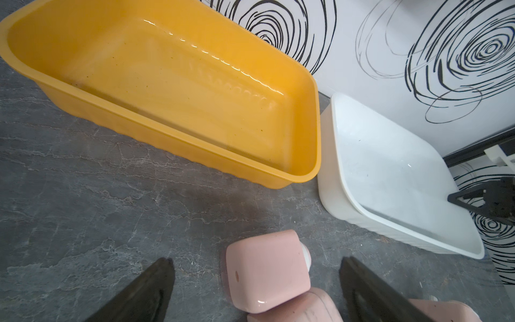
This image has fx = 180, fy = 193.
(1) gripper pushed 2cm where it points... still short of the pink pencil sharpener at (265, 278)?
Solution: yep
